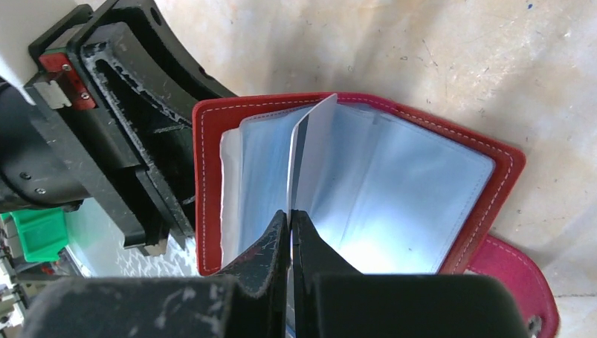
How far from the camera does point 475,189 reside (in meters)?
0.133

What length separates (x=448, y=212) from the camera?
14.4cm

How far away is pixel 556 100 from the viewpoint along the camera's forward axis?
0.114 meters

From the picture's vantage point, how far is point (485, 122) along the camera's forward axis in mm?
132

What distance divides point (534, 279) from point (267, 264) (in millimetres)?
119

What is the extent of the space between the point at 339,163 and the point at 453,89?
63 mm

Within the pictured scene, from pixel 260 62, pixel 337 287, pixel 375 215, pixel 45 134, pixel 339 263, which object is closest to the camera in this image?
pixel 337 287

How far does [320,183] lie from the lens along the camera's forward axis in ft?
0.560

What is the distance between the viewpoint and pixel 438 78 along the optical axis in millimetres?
138

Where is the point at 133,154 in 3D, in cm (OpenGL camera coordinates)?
(-6.5, 0.6, -12.7)

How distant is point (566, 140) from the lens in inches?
4.55

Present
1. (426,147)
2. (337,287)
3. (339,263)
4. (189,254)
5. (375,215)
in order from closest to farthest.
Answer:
(337,287), (339,263), (426,147), (375,215), (189,254)

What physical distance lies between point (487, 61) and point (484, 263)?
0.293 ft

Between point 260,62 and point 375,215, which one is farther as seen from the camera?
point 260,62

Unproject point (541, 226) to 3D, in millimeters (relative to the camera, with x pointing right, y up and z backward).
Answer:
(99, -24, -128)

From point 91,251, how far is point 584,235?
2.366 feet

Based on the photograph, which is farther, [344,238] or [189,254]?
[189,254]

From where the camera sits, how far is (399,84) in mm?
150

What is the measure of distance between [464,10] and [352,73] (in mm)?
56

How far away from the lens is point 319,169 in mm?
166

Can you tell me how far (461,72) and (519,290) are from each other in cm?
9.8

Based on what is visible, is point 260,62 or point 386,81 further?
point 260,62

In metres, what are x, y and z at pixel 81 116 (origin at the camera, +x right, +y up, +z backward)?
(-0.077, 0.019, -0.114)
